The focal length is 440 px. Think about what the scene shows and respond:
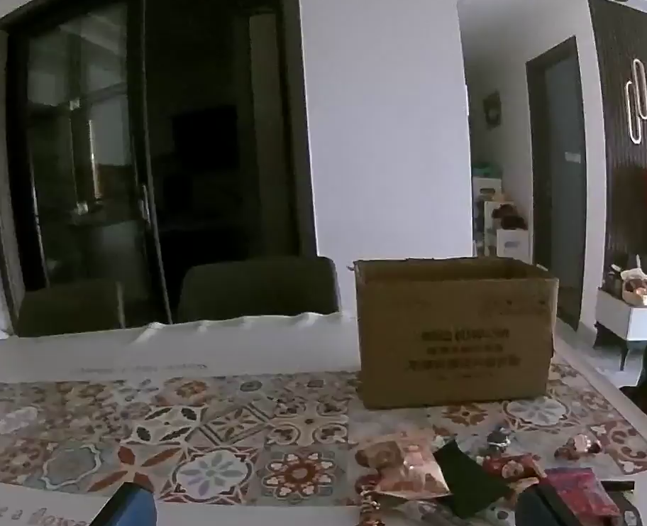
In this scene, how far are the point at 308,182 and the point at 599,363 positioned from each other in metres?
1.900

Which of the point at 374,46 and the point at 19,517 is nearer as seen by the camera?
the point at 19,517

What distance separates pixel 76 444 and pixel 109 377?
8.46 inches

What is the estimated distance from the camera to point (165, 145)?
176.8 cm

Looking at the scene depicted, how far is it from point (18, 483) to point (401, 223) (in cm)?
146.7

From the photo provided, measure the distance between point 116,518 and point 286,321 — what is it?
79.2cm

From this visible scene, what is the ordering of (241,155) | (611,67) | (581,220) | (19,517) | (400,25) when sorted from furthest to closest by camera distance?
(581,220)
(611,67)
(241,155)
(400,25)
(19,517)

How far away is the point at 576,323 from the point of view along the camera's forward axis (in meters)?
2.724

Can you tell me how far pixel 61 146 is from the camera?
1753 millimetres

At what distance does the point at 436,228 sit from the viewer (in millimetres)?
1622

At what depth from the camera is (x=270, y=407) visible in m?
0.517

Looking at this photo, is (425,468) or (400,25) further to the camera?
(400,25)

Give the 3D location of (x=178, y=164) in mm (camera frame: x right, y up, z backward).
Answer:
(-616, 446, -1790)

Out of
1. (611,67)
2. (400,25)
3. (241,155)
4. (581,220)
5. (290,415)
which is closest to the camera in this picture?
(290,415)

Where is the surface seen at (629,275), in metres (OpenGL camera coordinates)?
(1.724, 0.029, -2.048)

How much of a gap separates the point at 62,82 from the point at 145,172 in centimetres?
69.8

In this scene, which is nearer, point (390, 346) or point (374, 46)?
point (390, 346)

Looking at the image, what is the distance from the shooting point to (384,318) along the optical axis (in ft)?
1.525

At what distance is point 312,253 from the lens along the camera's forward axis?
65.22 inches

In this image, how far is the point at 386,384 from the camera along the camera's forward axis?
480mm

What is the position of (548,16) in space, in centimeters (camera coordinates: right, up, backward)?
(159.7, 195.5, -258.4)

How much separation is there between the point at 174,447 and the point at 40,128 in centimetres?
198.0

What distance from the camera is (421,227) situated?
5.331 ft
